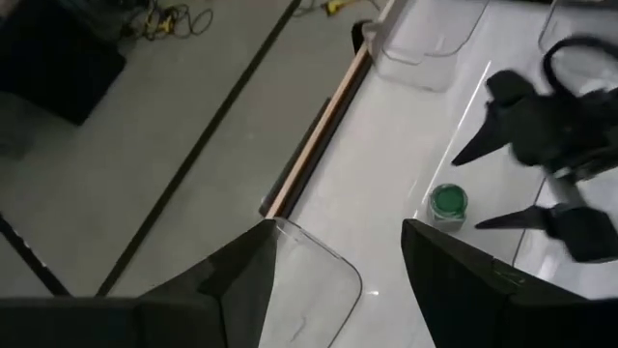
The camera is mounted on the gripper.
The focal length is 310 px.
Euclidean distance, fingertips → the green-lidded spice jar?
roughly 33.0 cm

